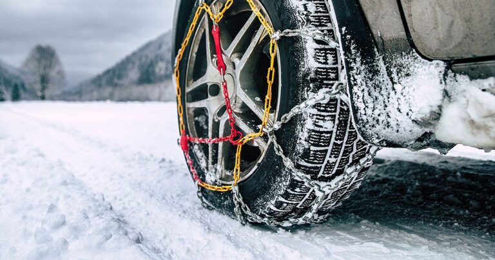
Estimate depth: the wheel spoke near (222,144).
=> Close to 1.209 meters.
